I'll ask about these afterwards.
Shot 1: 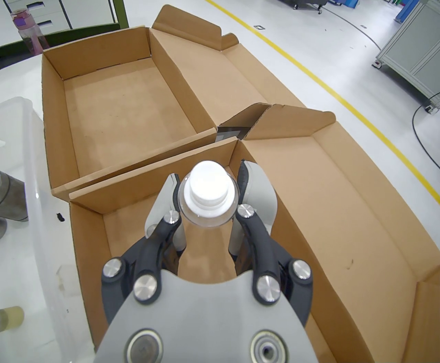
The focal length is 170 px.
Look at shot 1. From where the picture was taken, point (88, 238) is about 0.177 m away.
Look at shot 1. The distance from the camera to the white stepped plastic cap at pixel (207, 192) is 0.093 m.
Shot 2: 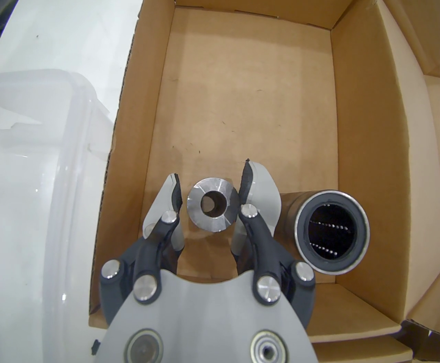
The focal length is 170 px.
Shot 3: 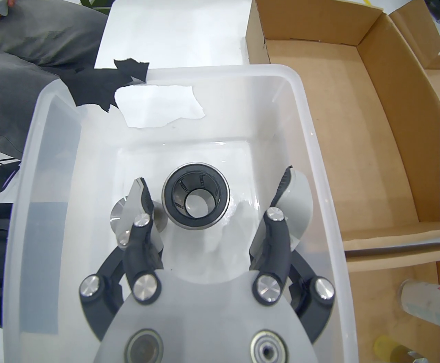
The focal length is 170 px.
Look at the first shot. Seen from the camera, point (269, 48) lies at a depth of 1.675 m.
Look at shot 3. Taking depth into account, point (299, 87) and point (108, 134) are 0.196 m apart.
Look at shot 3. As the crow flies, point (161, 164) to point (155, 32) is 0.245 m.
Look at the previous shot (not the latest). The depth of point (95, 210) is 0.161 m.
